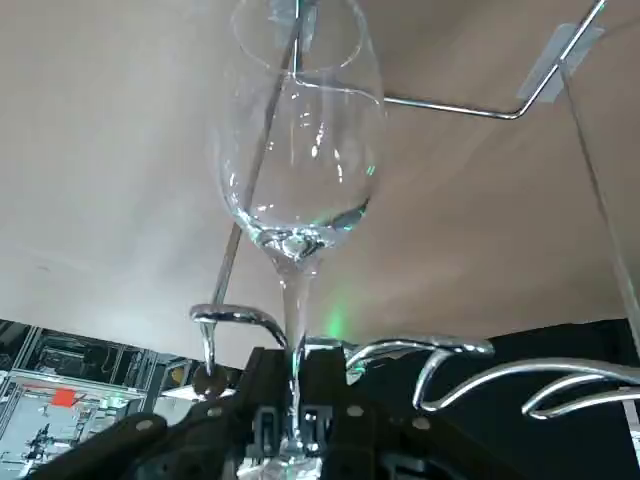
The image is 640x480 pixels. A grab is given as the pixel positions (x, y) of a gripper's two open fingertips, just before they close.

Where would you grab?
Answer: [[573, 185], [617, 173]]

